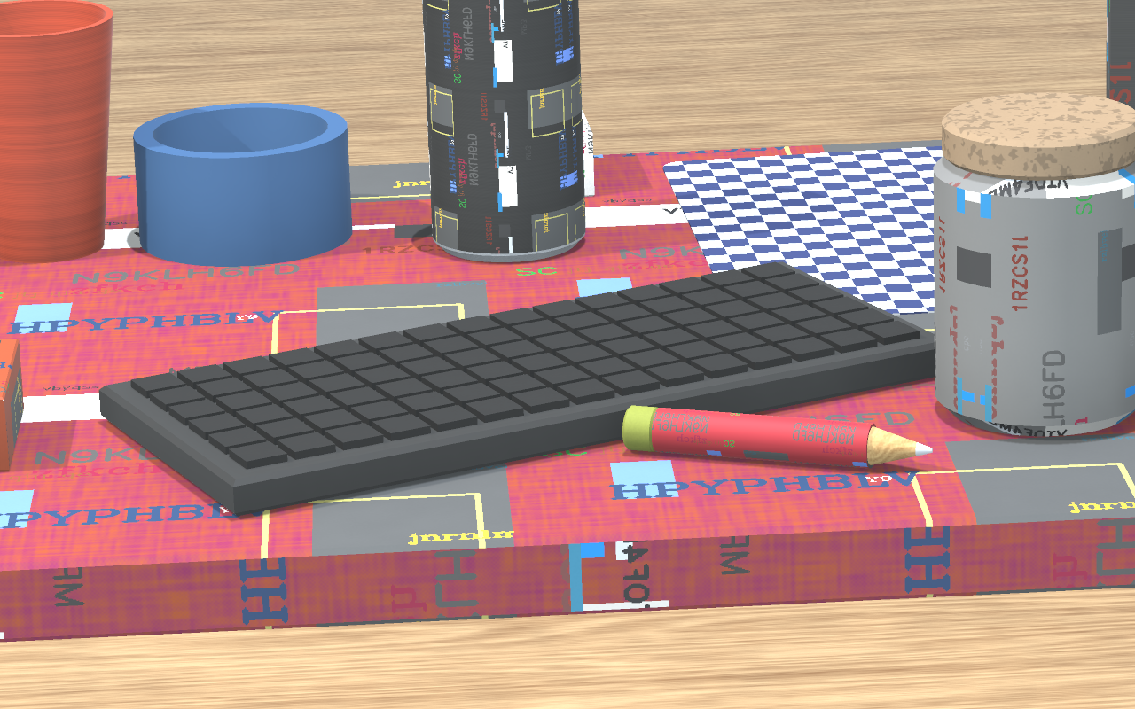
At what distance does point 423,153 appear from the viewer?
4.420 meters

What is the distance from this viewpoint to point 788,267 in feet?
5.720

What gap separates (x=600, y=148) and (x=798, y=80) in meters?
0.339

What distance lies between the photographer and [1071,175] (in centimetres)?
154.5

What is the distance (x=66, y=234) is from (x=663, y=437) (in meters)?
0.376

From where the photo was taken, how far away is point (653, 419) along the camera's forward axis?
5.140ft

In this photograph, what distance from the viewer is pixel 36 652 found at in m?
3.123

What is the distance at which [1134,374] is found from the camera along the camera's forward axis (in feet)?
5.185

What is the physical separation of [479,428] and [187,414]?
11.0 centimetres

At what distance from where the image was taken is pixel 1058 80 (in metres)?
4.627

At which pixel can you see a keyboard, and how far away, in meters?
(511, 384), 1.600 meters

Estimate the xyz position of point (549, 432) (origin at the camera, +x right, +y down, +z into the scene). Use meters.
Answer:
(-0.007, 0.029, 1.570)

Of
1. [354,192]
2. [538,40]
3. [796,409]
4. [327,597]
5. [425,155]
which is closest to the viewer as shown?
[327,597]

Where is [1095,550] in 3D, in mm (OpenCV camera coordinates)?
(186, 69, 1502)

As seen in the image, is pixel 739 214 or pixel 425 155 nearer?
pixel 739 214

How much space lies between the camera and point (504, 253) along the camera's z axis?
1809mm

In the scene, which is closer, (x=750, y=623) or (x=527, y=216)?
(x=527, y=216)

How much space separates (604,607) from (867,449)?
11.8 centimetres
